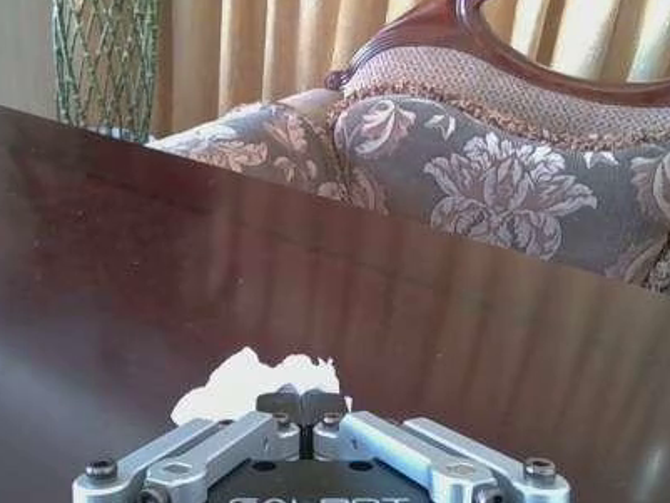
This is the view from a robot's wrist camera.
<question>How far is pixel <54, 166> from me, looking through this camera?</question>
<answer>464mm.</answer>
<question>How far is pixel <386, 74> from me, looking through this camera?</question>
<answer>1542mm.</answer>
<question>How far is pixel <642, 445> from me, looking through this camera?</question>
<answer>262mm.</answer>
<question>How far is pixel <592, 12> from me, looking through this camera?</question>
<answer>1863mm.</answer>
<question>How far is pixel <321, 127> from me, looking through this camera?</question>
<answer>1444mm.</answer>
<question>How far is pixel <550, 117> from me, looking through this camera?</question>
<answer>1394mm.</answer>
